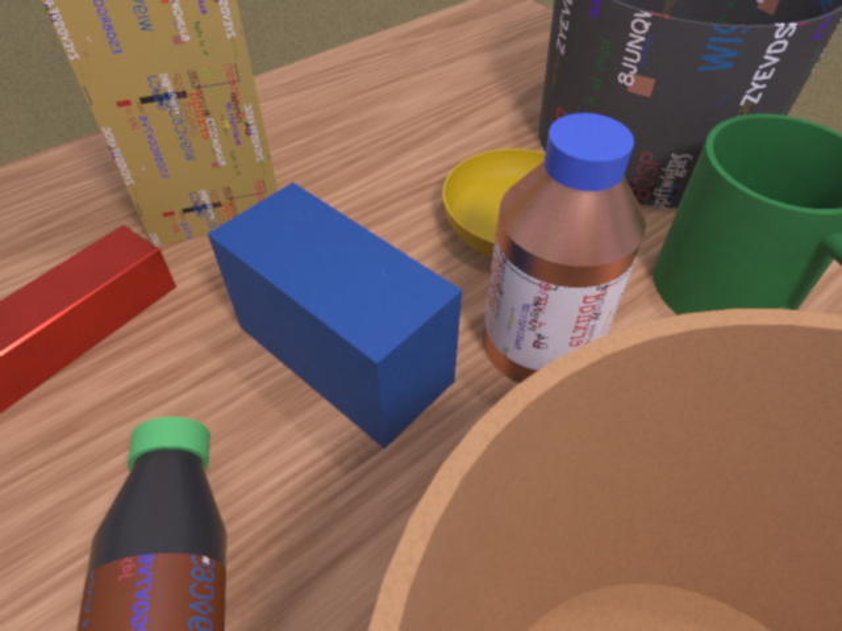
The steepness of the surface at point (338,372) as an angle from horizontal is 90 deg.
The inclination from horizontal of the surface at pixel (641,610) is 0 deg.
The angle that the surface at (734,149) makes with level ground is 90 deg.
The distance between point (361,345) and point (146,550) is 3.9 inches.
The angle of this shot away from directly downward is 40 deg.
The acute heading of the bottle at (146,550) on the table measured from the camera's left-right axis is 80 deg.
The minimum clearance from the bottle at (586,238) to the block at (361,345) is 0.9 inches.
